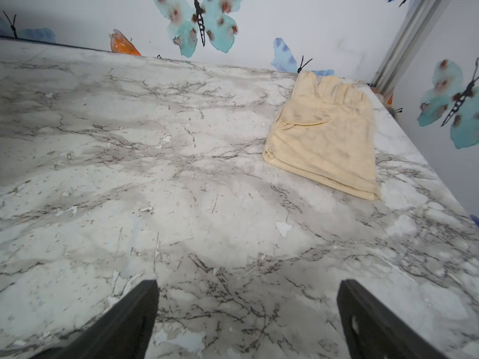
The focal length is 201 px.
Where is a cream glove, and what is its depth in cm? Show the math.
Location: (327, 136)
Edges: (281, 109), (374, 144)
Apparent size = sqrt((374 - 281)^2 + (144 - 109)^2) = 99 px
Real size ≈ 13.1 cm
Depth = focal length * real size / apparent size = 201 * 13.1 / 99 = 26.6 cm
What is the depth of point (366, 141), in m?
0.268
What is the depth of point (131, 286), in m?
0.146
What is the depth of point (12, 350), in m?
0.120
